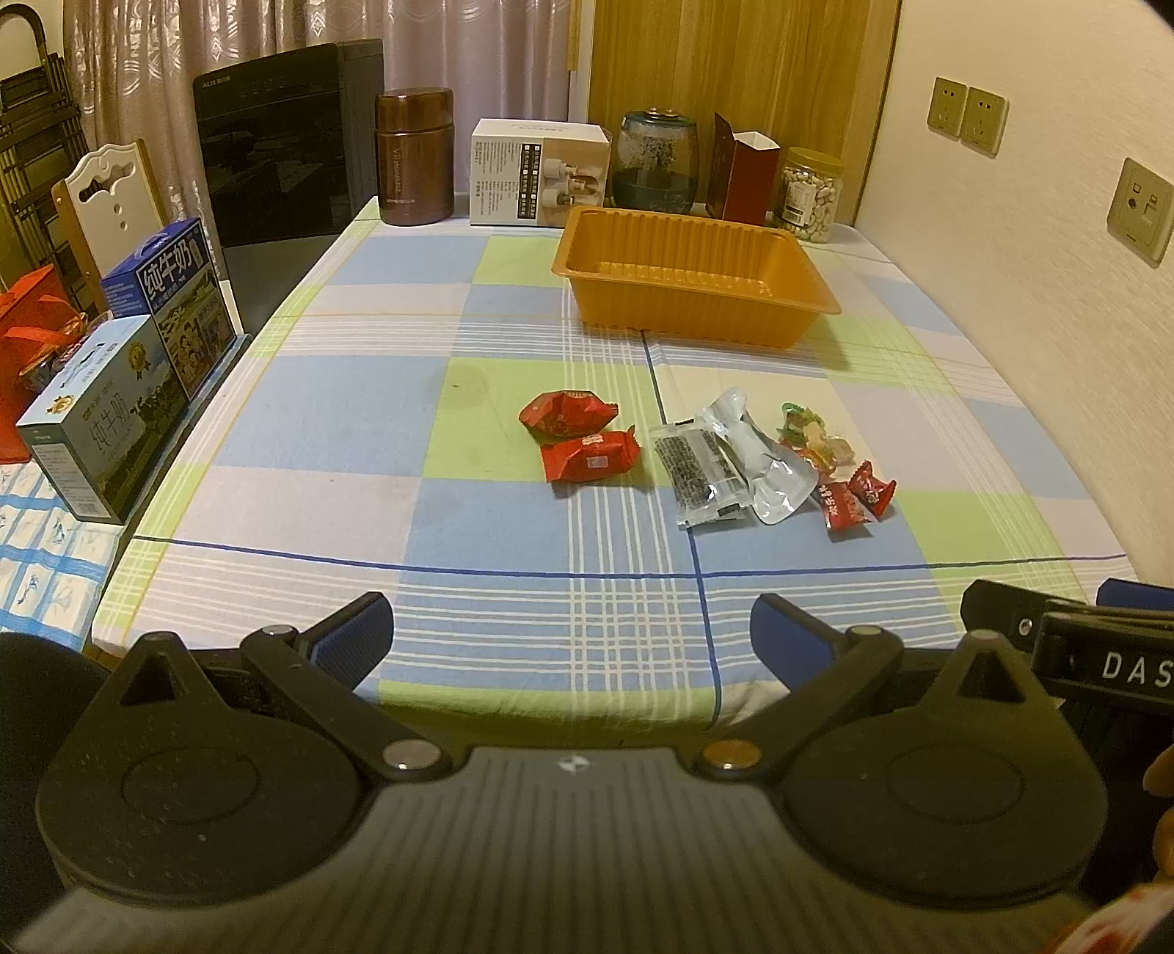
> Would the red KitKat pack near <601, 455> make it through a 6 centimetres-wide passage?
yes
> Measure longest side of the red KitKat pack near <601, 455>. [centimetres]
6.4 centimetres
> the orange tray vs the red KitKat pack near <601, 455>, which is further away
the orange tray
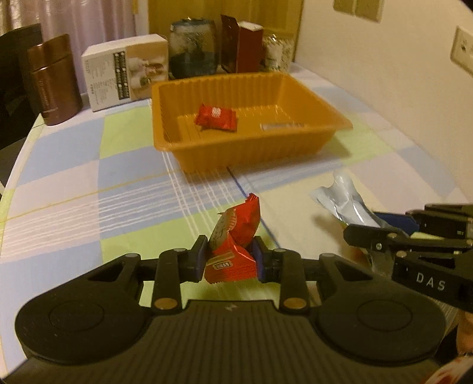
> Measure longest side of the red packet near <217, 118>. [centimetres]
6.5 centimetres
